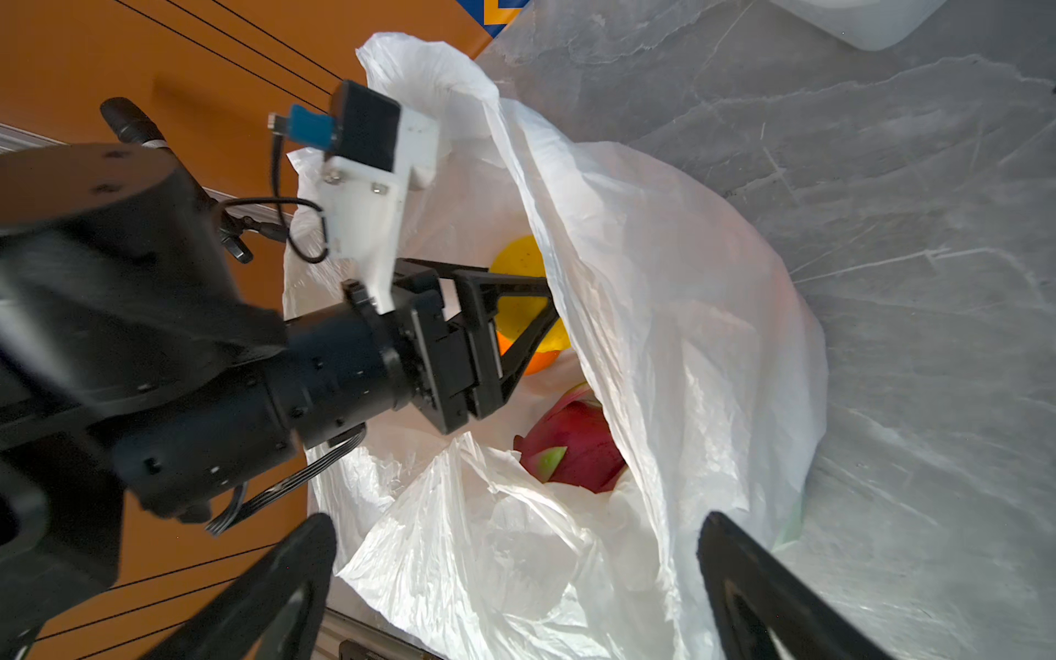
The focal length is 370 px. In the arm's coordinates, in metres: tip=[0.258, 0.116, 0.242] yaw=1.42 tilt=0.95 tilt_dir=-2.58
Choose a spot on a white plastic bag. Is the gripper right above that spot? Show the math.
White plastic bag: at (504, 565)
Going straight down, the gripper lands at: (643, 479)
Offset right in the picture ≈ -0.079 m
Offset up in the picture ≈ -0.048 m
Picture right, in the arm's axes = (cos(yaw), sin(yaw)) = (cos(1.42), sin(1.42)) = (0.150, 0.989)
Picture up, in the arm's axes = (-sin(yaw), cos(yaw)) = (-0.989, 0.150)
Move = offset right * picture right + offset up * picture up = -0.079 * (0.150, 0.989) + (-0.048) * (-0.989, 0.150) = (0.036, -0.085) m
Target = tip + move = (0.258, 0.116) + (0.036, -0.085) = (0.294, 0.031) m
Distance to move = sqrt(0.036^2 + (-0.085)^2) = 0.092 m
Lined up (within 0.02 m)? 0.092 >= 0.02, so no
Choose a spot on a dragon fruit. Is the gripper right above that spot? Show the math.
Dragon fruit: at (570, 452)
Going straight down, the gripper lands at: (643, 479)
Offset right in the picture ≈ -0.081 m
Offset up in the picture ≈ -0.002 m
Picture right, in the arm's axes = (cos(yaw), sin(yaw)) = (cos(1.42), sin(1.42)) = (0.150, 0.989)
Picture up, in the arm's axes = (-sin(yaw), cos(yaw)) = (-0.989, 0.150)
Move = offset right * picture right + offset up * picture up = -0.081 * (0.150, 0.989) + (-0.002) * (-0.989, 0.150) = (-0.010, -0.080) m
Target = tip + move = (0.258, 0.116) + (-0.010, -0.080) = (0.248, 0.036) m
Distance to move = sqrt((-0.010)^2 + (-0.080)^2) = 0.081 m
Lined up (within 0.02 m)? 0.081 >= 0.02, so no
